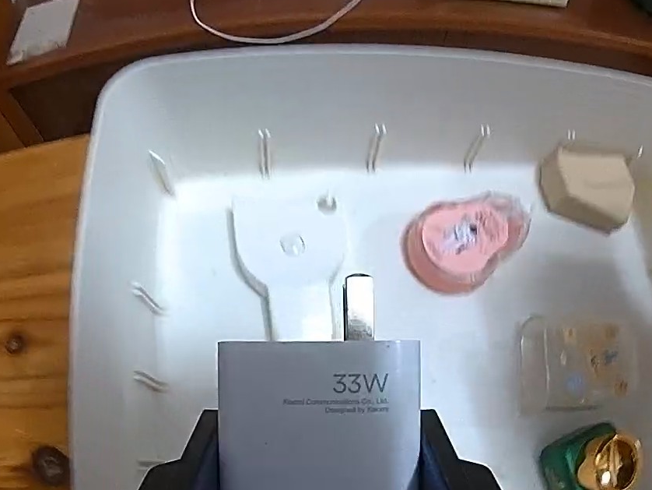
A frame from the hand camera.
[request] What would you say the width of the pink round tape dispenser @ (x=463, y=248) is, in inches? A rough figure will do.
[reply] 2 inches
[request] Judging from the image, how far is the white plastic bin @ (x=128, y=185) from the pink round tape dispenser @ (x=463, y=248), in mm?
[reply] 159 millimetres
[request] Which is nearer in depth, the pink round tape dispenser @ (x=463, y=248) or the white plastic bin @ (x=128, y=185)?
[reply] the white plastic bin
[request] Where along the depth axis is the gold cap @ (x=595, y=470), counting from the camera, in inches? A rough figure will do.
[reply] 7 inches
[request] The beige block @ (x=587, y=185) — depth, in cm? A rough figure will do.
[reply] 24 centimetres
